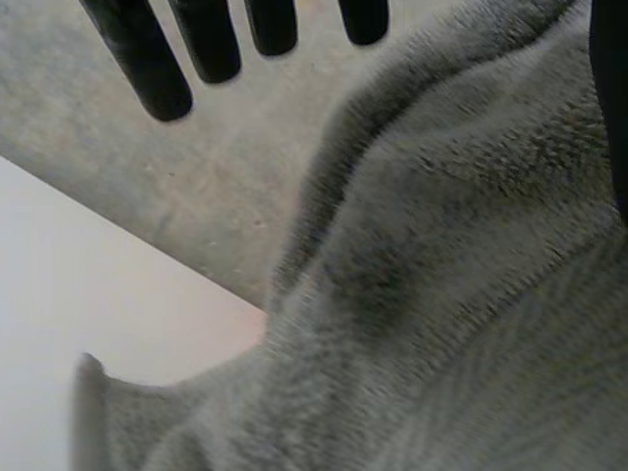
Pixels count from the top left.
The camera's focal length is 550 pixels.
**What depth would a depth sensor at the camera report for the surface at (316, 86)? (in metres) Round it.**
Approx. 0.49 m

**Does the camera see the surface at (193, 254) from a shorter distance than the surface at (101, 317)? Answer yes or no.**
No

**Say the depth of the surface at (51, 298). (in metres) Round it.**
Approx. 0.32 m

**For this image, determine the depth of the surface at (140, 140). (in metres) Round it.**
Approx. 0.48 m

